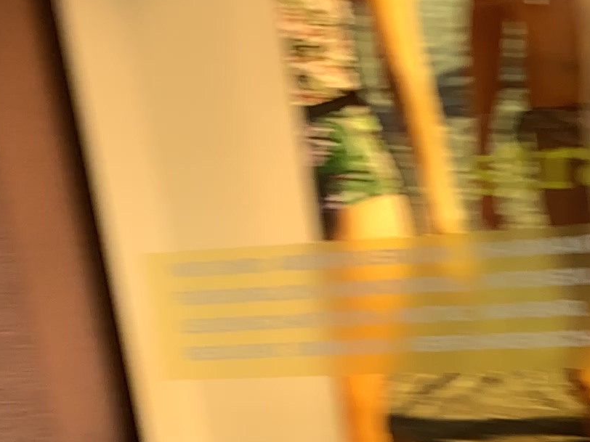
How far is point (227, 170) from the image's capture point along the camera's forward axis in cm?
342

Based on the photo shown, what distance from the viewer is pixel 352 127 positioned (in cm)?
324

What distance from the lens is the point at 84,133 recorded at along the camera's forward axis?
11.0 feet

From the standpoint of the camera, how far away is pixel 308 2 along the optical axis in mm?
3161

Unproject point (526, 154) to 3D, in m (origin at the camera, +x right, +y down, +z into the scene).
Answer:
(0.62, -0.18, 3.08)

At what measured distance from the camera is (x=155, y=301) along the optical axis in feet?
9.10

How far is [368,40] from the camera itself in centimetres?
316

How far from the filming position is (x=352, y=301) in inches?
102

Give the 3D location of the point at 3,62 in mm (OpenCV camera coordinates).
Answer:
(-651, -354, 2620)

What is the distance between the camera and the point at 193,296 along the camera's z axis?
8.92ft

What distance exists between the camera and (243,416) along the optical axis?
3511mm
